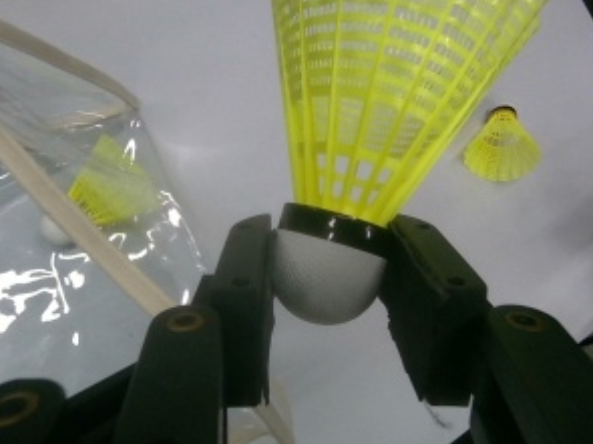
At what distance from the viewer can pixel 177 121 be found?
1.179 ft

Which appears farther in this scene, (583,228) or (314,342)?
(583,228)

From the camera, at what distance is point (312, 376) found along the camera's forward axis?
35.2 centimetres

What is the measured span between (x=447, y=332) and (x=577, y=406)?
24 millimetres

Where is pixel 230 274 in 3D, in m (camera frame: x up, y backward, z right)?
(-0.010, -0.080, -0.012)

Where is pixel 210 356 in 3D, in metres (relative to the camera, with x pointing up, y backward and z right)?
(-0.019, -0.061, -0.012)

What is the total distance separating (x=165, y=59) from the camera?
36.6cm

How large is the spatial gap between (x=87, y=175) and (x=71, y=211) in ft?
0.580

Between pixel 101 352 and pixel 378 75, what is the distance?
0.984 ft

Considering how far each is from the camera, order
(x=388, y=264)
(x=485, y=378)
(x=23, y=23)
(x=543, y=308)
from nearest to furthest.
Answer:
(x=485, y=378), (x=388, y=264), (x=23, y=23), (x=543, y=308)

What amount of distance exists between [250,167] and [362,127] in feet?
0.954

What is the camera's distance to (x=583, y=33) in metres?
0.532

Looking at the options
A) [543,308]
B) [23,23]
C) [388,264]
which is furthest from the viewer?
[543,308]

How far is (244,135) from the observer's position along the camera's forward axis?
37.5cm

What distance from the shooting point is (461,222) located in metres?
0.427

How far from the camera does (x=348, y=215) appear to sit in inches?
3.56

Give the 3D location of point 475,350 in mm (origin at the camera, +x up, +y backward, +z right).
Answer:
(-22, -75, 31)

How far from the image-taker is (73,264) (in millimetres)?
314

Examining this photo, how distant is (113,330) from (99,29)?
0.242 meters

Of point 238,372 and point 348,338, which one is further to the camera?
point 348,338

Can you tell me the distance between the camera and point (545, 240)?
17.95 inches

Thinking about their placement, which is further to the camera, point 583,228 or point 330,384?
point 583,228

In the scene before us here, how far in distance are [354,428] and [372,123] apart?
0.330 m
